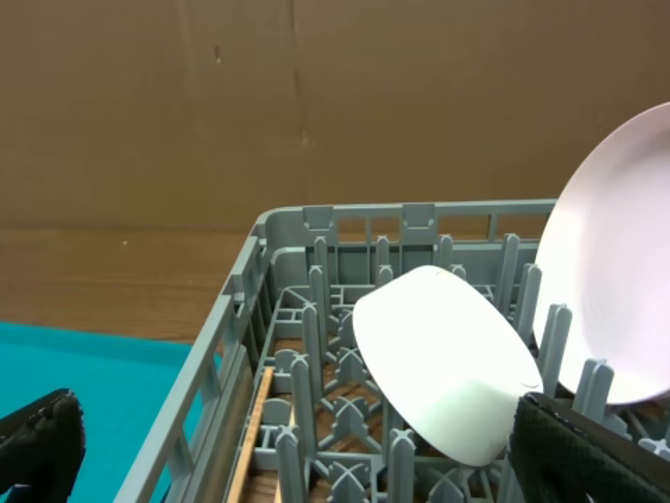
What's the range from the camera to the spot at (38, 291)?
Depth: 524 millimetres.
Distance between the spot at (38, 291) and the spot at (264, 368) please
Roughly 354 millimetres.
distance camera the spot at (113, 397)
354 millimetres from the camera.
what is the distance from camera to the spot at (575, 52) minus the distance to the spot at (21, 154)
Something like -147 millimetres.
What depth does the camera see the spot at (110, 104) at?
The camera is 605 millimetres from the spot at (110, 104).
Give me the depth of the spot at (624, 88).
Somewhere near 522 millimetres.
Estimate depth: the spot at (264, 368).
355 millimetres from the camera.
